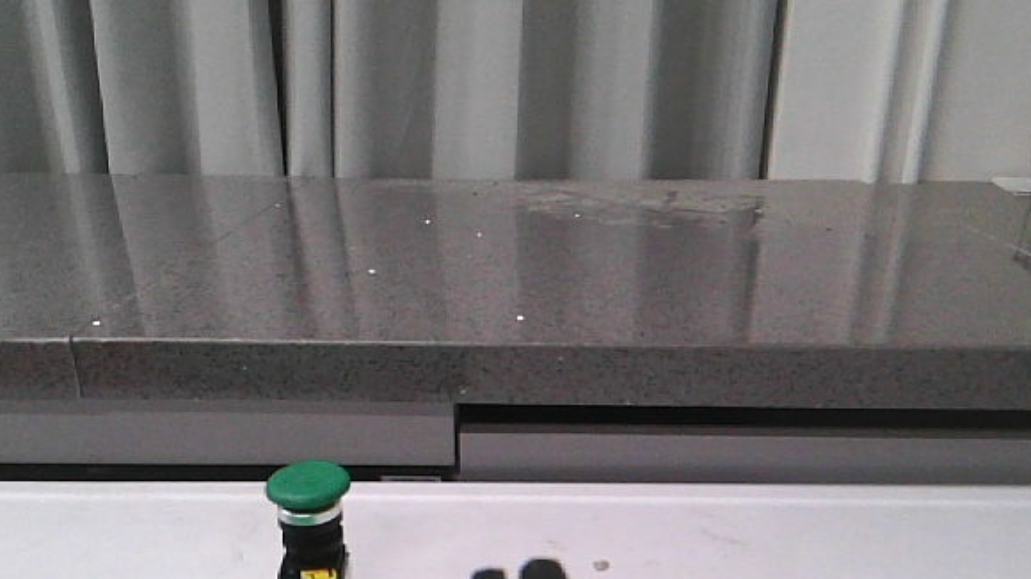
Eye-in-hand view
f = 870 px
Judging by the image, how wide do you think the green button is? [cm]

I'd put it at 3.7 cm.

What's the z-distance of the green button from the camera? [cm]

That's 39.9 cm.

